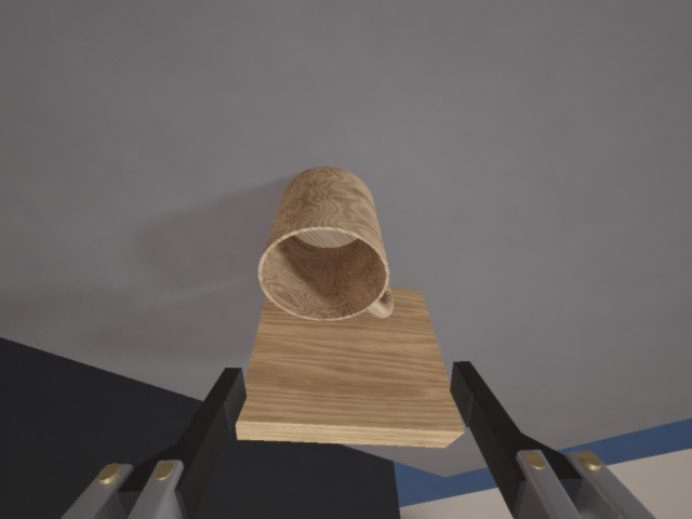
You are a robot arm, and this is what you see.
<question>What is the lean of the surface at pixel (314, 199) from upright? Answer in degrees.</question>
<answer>About 1 deg.</answer>
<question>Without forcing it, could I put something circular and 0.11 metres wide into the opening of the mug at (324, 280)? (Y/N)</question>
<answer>N.</answer>
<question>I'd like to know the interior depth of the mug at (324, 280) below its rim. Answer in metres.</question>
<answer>About 0.07 metres.</answer>
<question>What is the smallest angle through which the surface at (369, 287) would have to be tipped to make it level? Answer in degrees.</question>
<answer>About 89 deg.</answer>
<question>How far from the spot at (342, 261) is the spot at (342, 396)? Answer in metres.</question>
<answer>About 0.09 metres.</answer>
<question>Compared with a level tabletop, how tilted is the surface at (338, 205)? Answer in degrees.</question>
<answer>About 89 deg.</answer>
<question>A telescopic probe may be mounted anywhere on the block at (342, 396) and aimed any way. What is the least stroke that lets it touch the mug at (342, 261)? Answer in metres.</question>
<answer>About 0.02 metres.</answer>
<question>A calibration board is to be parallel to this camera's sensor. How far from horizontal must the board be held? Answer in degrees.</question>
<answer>About 41 deg.</answer>
